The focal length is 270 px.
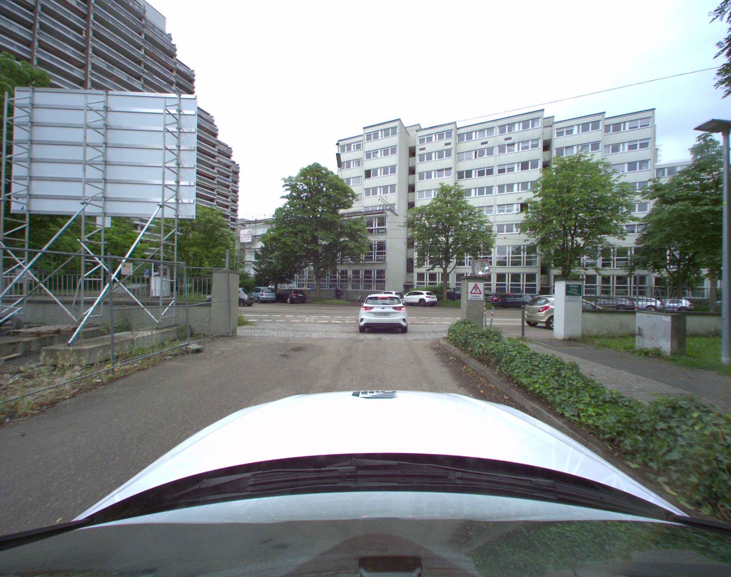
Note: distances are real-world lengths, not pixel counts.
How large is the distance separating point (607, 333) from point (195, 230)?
33263 millimetres

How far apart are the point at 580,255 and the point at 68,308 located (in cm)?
3939

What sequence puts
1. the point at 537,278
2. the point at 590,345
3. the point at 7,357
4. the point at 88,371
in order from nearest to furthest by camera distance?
the point at 88,371 < the point at 7,357 < the point at 590,345 < the point at 537,278

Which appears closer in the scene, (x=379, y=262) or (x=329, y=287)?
(x=379, y=262)

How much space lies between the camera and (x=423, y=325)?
42.4ft

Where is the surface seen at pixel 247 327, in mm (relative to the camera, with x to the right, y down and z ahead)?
(-4971, 1621, 11026)

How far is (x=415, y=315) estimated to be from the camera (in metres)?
17.2

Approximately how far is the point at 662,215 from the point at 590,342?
10.3 meters

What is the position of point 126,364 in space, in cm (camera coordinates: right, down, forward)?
(-425, 133, 476)

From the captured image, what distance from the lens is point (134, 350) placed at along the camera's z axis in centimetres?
574

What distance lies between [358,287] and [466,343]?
104 feet

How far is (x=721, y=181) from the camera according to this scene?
5213 millimetres

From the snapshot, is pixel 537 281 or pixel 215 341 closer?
pixel 215 341

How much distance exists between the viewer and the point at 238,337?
26.2 feet

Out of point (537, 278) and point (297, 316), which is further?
point (537, 278)

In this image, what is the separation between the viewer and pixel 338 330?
10.5m

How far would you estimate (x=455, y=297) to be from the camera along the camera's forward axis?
1315 inches

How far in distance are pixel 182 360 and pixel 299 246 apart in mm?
20503

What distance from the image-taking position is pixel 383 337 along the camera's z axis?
8.88 metres

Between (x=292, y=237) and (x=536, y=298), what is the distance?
20.1 meters

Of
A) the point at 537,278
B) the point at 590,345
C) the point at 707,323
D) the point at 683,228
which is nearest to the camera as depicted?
the point at 590,345

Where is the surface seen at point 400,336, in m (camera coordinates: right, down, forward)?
(1.02, 1.64, 9.17)

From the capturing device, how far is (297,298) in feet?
85.9
